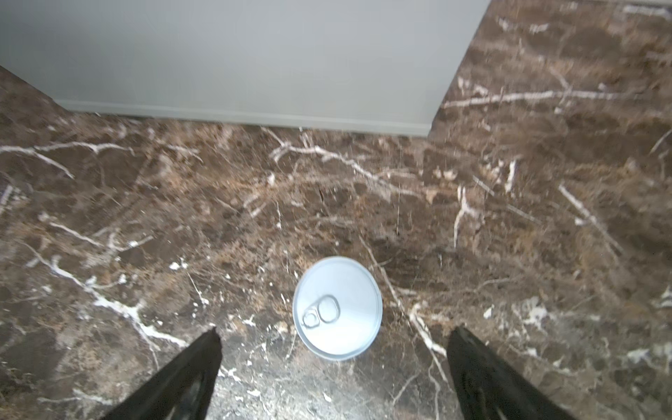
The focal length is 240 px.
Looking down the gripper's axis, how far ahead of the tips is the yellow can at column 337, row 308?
approximately 7.8 cm
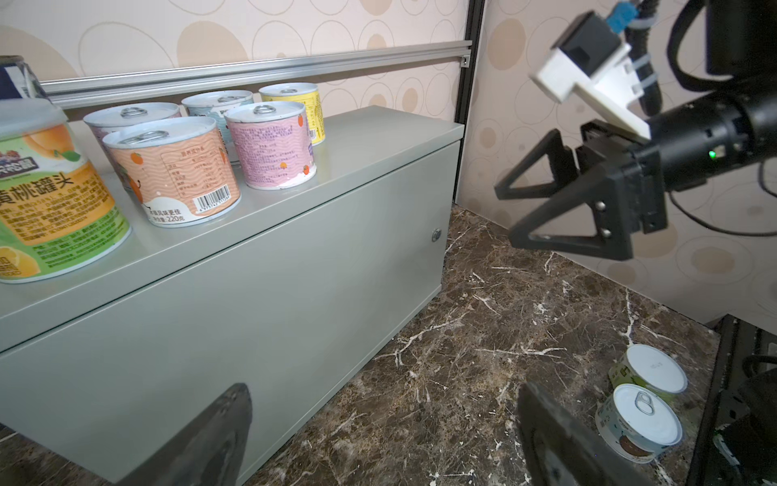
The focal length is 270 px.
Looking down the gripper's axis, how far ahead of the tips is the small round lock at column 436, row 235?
approximately 39.8 cm
